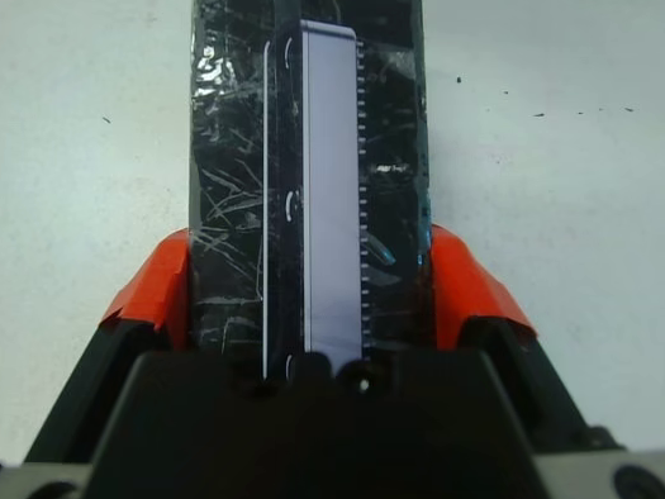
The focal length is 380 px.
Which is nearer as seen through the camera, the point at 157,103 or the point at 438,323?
the point at 438,323

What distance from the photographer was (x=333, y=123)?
0.107 metres

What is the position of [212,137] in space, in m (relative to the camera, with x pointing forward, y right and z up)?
(0.106, -0.033, 0.031)

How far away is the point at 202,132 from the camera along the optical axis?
0.106 m

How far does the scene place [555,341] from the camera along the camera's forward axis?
129 mm

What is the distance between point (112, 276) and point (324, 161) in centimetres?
8.9

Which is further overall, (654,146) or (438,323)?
(654,146)

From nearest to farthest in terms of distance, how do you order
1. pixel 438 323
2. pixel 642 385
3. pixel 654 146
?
pixel 438 323 < pixel 642 385 < pixel 654 146

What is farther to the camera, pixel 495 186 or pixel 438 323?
pixel 495 186

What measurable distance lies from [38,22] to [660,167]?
26.1 cm

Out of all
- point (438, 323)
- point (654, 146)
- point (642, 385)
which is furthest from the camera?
point (654, 146)

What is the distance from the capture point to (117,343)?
0.073 m

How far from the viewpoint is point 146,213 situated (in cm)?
14.2

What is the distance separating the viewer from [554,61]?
16.2 centimetres

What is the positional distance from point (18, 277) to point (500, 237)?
0.175 meters

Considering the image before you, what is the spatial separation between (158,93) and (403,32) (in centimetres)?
10.1

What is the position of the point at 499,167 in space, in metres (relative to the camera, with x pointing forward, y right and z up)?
(0.148, 0.063, 0.031)

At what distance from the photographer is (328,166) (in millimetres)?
105

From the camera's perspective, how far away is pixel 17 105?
15.1 cm

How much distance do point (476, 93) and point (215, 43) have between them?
0.103 metres

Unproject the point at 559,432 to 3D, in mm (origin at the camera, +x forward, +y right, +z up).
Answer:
(61, 36, -29)

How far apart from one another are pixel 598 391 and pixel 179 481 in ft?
0.434

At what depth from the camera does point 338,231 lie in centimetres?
10.3
